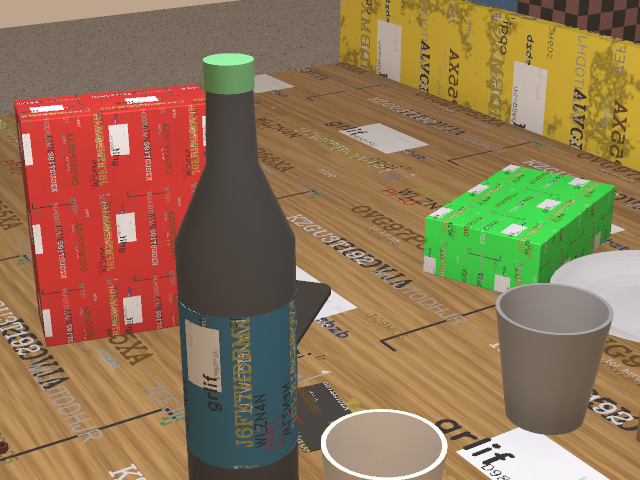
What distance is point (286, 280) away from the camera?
2.206ft

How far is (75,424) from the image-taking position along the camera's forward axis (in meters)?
0.828

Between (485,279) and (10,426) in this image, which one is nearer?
(10,426)

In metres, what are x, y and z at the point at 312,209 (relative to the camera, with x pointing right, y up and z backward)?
(-0.009, 0.035, -1.236)

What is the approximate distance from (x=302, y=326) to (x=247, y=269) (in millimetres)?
312

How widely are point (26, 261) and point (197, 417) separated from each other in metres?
0.469

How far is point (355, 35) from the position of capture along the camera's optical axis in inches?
71.88

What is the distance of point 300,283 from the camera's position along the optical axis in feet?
3.401

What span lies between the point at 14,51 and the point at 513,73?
348.7 cm

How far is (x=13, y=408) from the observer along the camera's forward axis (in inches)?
33.42

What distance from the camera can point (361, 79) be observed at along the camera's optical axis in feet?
5.783

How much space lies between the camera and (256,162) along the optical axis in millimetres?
657

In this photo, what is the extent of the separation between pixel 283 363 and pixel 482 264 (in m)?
0.392

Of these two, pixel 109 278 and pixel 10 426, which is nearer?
pixel 10 426

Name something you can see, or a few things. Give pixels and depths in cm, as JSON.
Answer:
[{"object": "cup", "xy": [550, 360], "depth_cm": 77.7}, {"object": "box", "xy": [109, 205], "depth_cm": 91.0}]

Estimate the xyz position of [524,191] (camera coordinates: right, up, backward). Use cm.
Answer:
(21.1, 5.0, -111.9)

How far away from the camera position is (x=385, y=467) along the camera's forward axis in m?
0.662

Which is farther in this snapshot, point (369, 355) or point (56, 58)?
point (56, 58)
